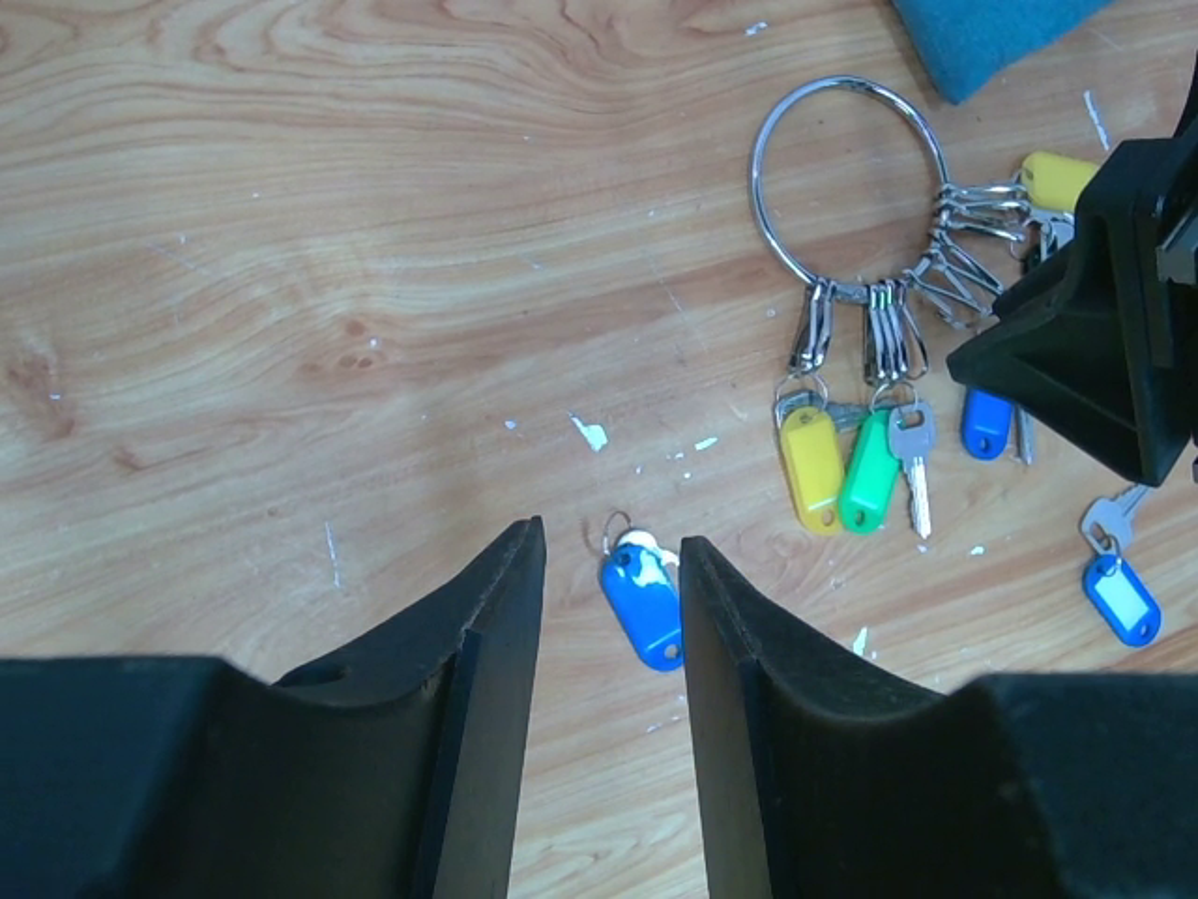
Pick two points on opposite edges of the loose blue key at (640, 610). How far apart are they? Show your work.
True size ≈ 4.8 cm
Edges: (636, 528), (644, 663)
Apparent size = √((644 - 636)² + (663 - 528)²) = 135 px
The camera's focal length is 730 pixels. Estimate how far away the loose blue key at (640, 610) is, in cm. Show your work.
Distance = focal length × true size / apparent size = 730 × 4.8 / 135 = 26.0 cm
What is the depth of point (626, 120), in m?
0.25
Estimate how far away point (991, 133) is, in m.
0.29
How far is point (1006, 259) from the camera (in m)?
0.29
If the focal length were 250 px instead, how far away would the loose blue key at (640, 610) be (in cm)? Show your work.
Distance = focal length × true size / apparent size = 250 × 4.8 / 135 = 8.9 cm
